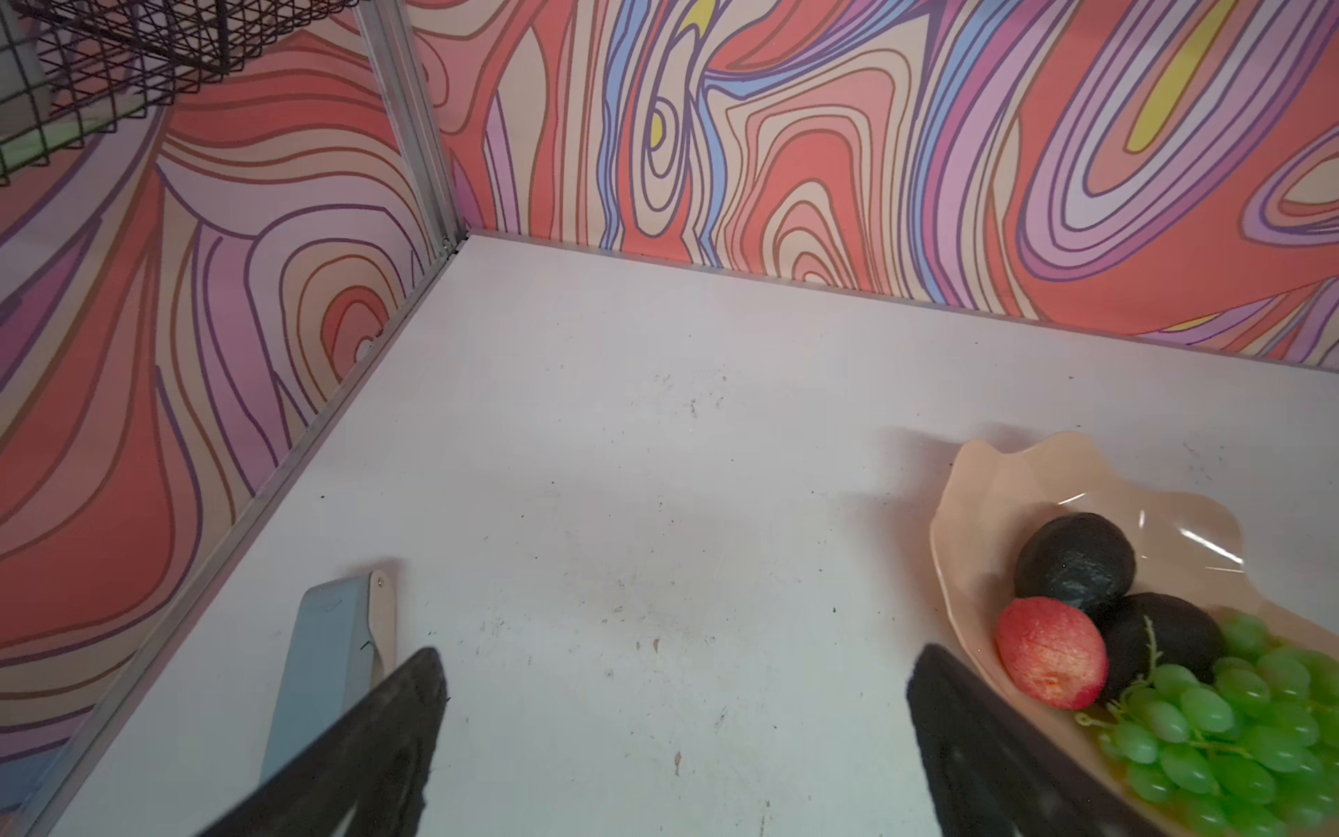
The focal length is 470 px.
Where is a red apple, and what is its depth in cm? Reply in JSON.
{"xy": [1048, 637], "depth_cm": 29.3}
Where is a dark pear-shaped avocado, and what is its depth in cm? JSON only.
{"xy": [1076, 562], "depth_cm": 32.0}
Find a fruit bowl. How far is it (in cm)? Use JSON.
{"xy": [1006, 492], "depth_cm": 37.7}
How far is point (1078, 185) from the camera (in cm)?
49.6
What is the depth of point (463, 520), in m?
0.365
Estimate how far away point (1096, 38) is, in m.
0.415
